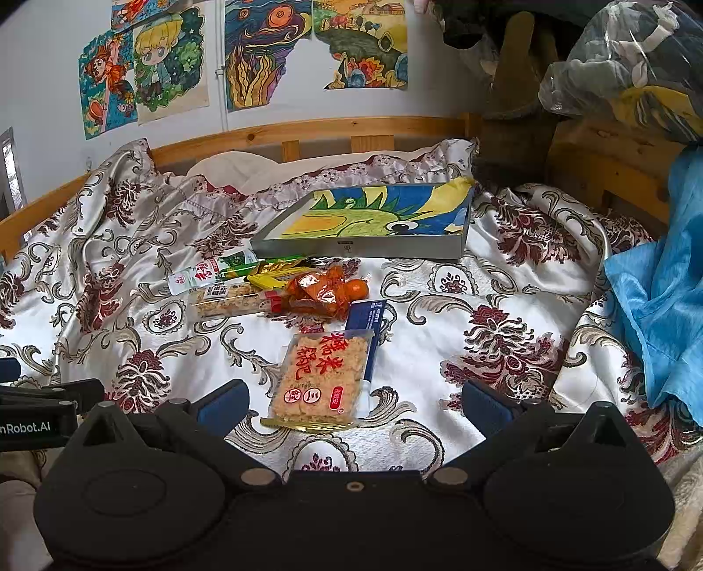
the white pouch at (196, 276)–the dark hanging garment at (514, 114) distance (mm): 584
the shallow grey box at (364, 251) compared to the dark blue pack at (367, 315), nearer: dark blue pack
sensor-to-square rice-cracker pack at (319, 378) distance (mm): 283
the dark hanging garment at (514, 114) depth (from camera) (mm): 433
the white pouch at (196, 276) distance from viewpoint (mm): 476
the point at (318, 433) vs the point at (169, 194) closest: point at (318, 433)
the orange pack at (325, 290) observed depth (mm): 379
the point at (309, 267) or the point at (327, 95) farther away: point at (327, 95)
